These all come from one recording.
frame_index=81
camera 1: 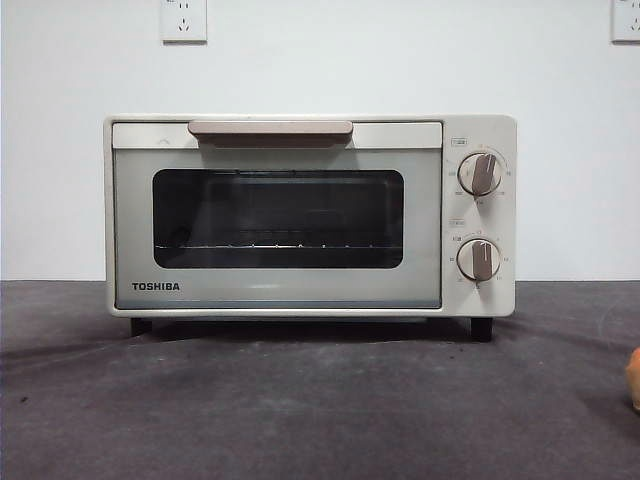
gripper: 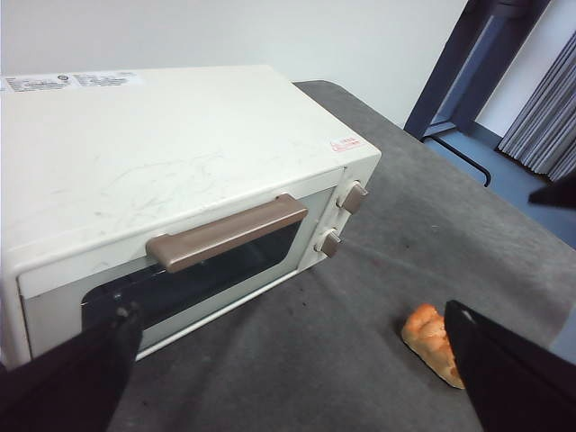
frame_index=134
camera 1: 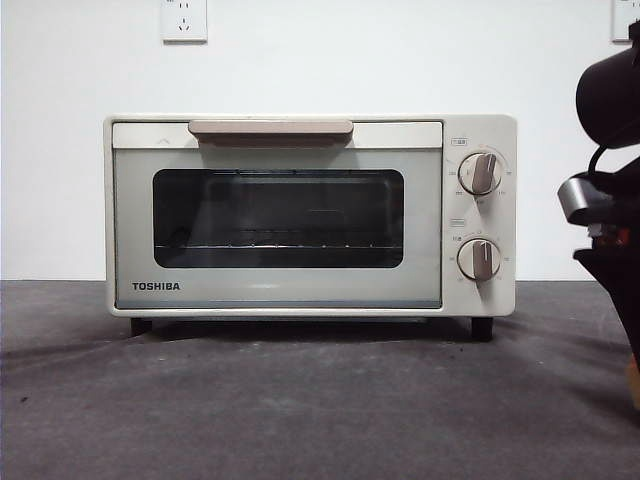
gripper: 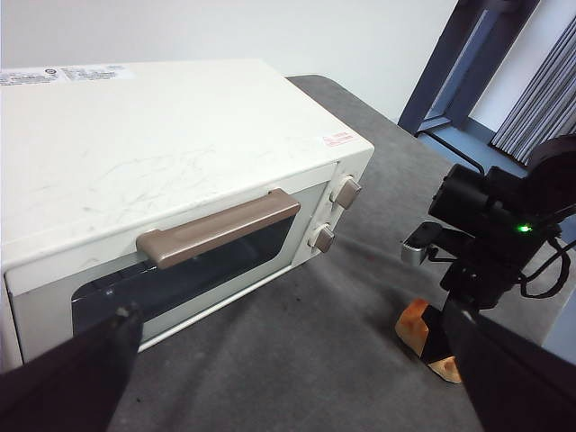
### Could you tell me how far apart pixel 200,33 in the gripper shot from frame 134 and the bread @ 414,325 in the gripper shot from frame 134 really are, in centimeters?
66.0 centimeters

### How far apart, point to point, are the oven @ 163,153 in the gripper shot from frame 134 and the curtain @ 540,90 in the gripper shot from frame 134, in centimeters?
330.6 centimeters

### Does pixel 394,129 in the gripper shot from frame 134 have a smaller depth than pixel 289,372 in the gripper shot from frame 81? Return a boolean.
False

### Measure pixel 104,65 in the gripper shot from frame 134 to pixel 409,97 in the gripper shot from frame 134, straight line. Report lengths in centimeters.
149.0 centimeters

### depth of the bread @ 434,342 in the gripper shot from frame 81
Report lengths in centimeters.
49.0 centimeters

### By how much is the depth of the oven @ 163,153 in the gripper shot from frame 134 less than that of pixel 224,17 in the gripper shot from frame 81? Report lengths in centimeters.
47.5 centimeters

